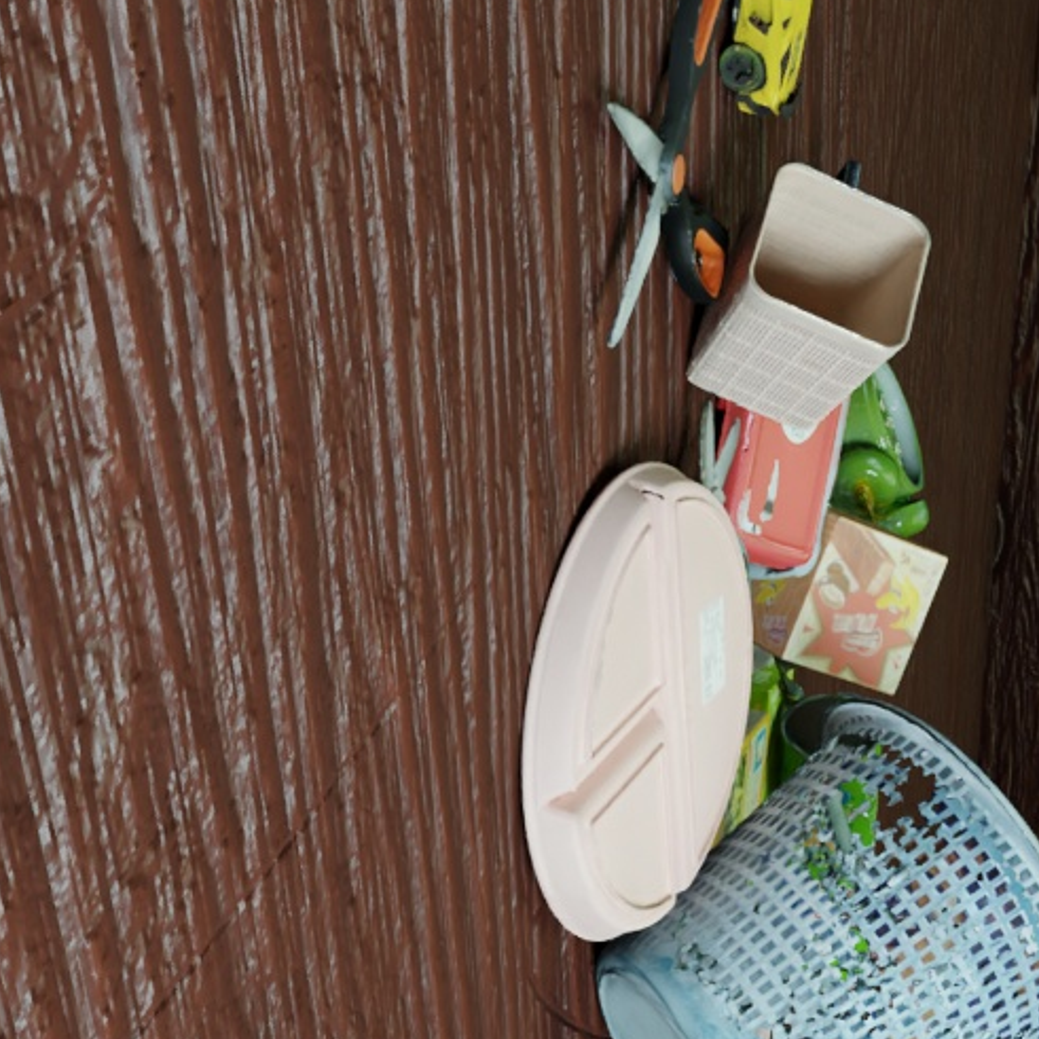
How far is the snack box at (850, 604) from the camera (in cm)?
121.0
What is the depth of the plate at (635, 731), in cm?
93.6
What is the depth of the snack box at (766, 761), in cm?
133.2
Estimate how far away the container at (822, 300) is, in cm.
103.0
